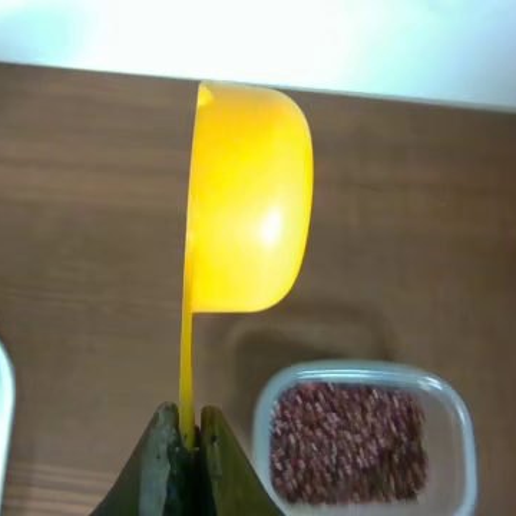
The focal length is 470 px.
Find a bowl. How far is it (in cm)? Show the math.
Location: (433, 396)
Edges: (252, 438), (473, 438)
Size in pixels = 473 - 252 = 221 px
True size ~ 16.4 cm
Depth = focal length * true size / size in pixels = 470 * 16.4 / 221 = 34.9 cm
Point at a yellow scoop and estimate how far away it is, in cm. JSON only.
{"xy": [238, 274], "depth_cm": 10.8}
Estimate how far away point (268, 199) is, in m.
0.10
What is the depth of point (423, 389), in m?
0.35
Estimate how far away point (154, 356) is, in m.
0.42
